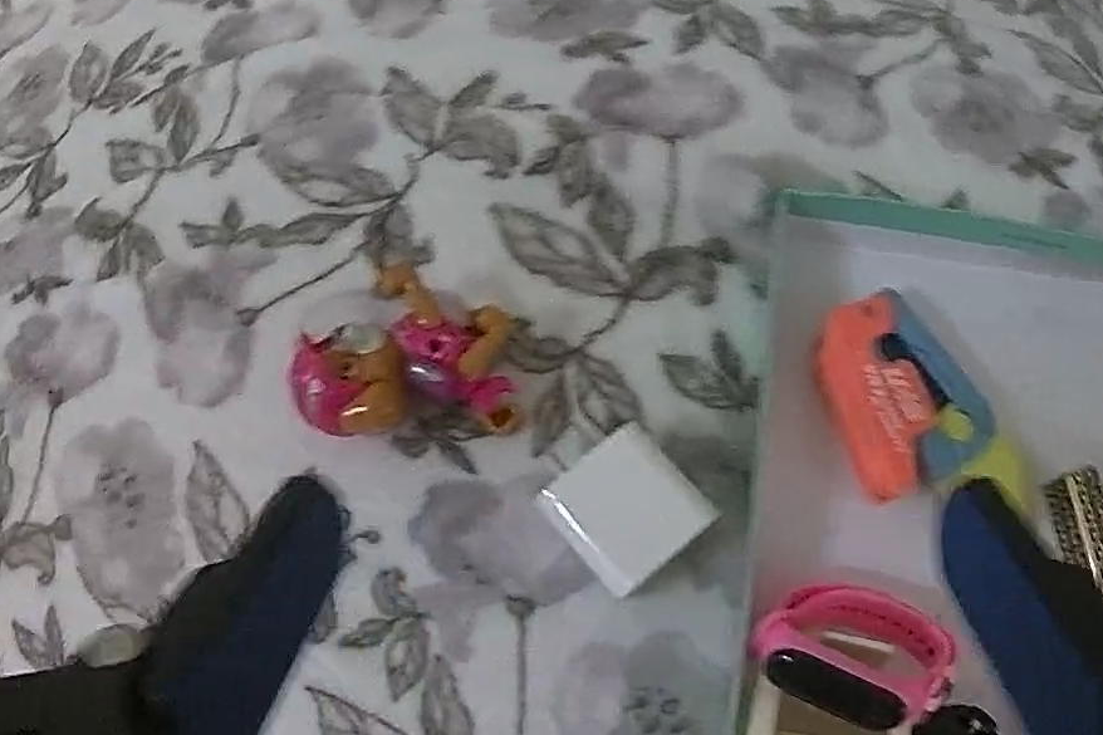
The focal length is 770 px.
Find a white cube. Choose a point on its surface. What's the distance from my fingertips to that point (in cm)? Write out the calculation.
Where the fingertips would meet: pixel (634, 474), depth ≈ 13.1 cm
White cube: pixel (628, 524), depth ≈ 23.1 cm
Forward = object depth − fingertip depth = 23.1 − 13.1 = 10.0 cm
Right of the fingertips ≈ -0.2 cm
Down from the fingertips ≈ 4.3 cm
Distance = √(forward² + right² + down²) = √(10.0² + (-0.2)² + 4.3²) = 10.9 cm
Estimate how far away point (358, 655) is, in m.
0.23
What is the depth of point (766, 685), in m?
0.21
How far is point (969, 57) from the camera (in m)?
0.36
